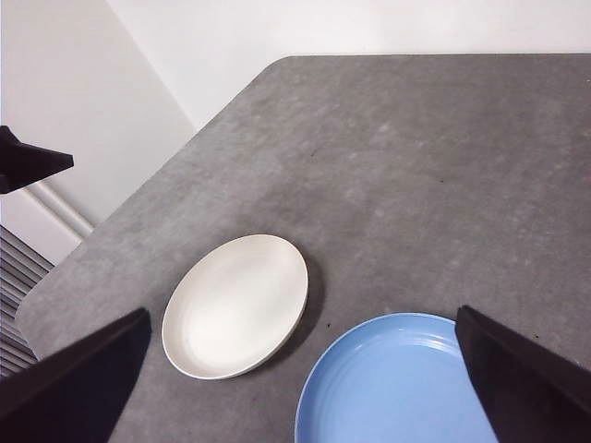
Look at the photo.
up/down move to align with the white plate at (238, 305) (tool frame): down: 22 cm
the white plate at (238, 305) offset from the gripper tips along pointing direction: 35 cm
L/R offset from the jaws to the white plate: left: 8 cm
